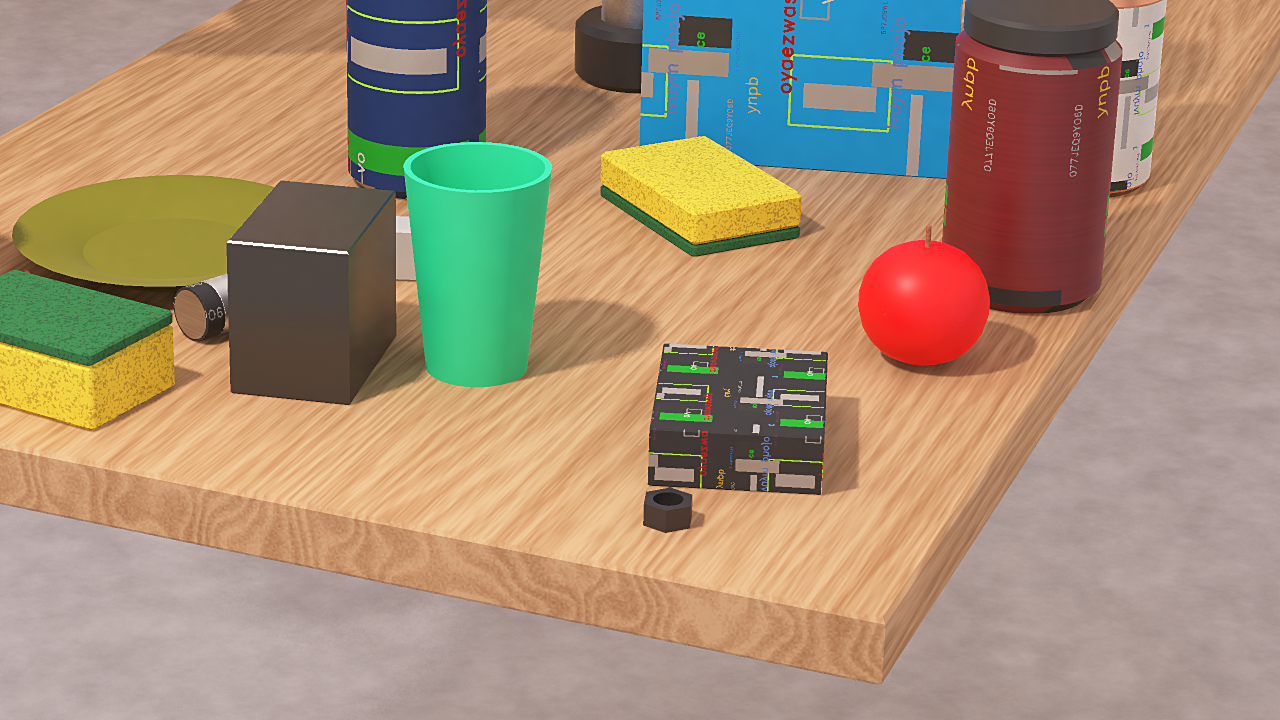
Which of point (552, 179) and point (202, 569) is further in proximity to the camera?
point (202, 569)

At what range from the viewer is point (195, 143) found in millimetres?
1701

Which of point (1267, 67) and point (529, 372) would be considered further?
point (1267, 67)

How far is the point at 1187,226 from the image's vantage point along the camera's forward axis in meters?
3.746

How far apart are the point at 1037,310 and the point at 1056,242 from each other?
3.6 centimetres

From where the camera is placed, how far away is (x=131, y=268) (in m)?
1.521

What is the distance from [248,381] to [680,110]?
37.8cm

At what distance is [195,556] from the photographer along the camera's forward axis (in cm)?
288.8

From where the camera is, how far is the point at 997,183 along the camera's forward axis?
1482 millimetres

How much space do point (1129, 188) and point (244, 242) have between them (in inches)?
20.52

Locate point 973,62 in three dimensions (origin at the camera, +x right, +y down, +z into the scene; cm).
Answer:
(15.6, -13.9, 147.2)

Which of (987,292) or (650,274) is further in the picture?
(650,274)

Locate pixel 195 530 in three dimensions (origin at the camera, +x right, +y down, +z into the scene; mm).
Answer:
(-187, 72, 1323)

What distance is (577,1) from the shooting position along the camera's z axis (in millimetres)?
1961

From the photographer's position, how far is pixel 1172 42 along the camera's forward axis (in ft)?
6.285

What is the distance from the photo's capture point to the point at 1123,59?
1626mm

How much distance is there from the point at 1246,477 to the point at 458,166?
1825 millimetres

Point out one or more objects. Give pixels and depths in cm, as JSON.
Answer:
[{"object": "jar", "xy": [1033, 148], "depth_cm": 147.0}, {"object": "nut", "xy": [667, 510], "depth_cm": 127.8}]
